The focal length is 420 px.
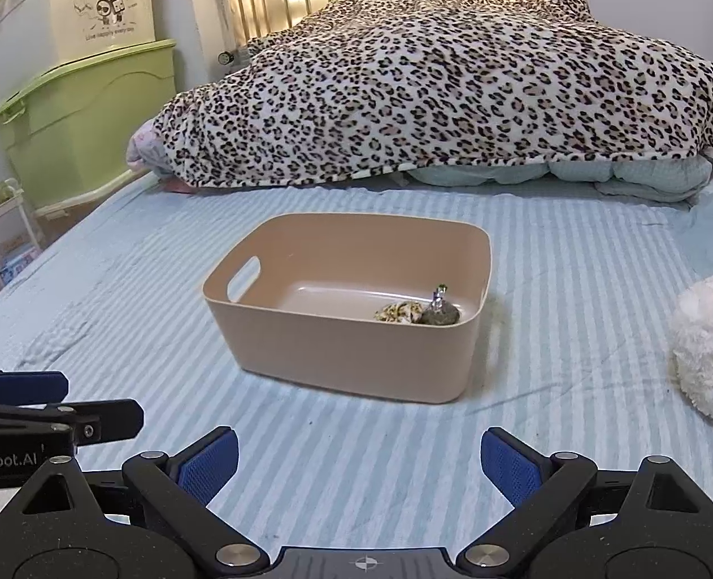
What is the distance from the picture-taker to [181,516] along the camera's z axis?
0.208ft

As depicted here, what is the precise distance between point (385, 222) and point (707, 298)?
0.386m

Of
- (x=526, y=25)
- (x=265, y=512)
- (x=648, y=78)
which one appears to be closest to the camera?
(x=265, y=512)

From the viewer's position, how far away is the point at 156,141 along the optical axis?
0.991m

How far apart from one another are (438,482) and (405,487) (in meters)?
0.030

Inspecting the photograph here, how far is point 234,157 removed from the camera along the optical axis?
37.08 inches

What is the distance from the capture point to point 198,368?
0.500 metres

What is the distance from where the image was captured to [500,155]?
0.764 m

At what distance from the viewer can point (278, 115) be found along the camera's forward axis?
886 mm

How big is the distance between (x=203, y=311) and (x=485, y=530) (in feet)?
1.557

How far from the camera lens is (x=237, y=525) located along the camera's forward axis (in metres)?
0.320

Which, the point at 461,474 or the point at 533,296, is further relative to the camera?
the point at 533,296

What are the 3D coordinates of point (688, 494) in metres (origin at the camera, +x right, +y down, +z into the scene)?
(0.070, 0.040, 0.060)

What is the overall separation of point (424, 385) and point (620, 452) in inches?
8.05

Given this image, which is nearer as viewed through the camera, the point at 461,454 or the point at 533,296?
the point at 461,454

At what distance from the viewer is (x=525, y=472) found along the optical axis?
0.099 meters

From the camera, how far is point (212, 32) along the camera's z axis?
4.786 ft

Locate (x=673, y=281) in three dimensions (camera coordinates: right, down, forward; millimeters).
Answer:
(482, -27, 514)

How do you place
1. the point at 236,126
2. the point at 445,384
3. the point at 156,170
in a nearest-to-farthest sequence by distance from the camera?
the point at 445,384
the point at 236,126
the point at 156,170

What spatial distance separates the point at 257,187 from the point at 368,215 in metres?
0.552

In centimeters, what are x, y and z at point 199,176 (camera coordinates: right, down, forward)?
(-38.9, -28.9, 98.0)

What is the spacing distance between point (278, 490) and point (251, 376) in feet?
0.534

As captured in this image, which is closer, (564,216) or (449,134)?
(564,216)
